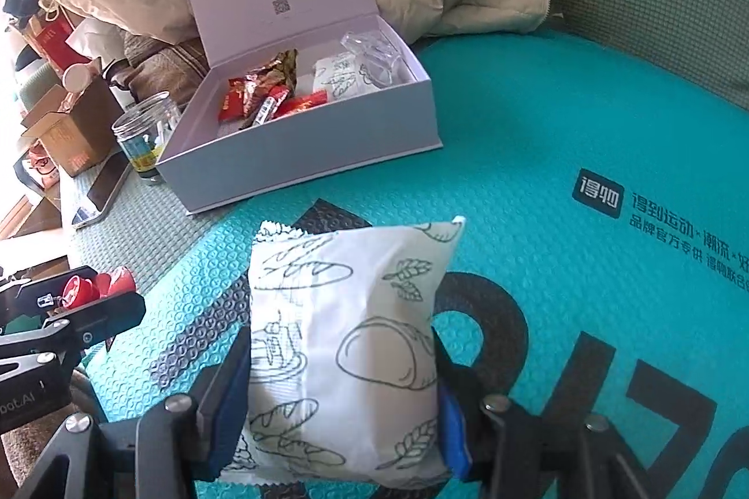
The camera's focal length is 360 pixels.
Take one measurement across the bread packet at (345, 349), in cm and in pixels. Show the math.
Physical size ≈ 4.7 cm
Opposite edges: (251, 344), (435, 355)
Size in the image = sqrt((435 - 251)^2 + (355 - 344)^2) = 184 px
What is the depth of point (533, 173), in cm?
22.7
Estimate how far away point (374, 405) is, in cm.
7.3
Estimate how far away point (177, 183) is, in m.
0.272
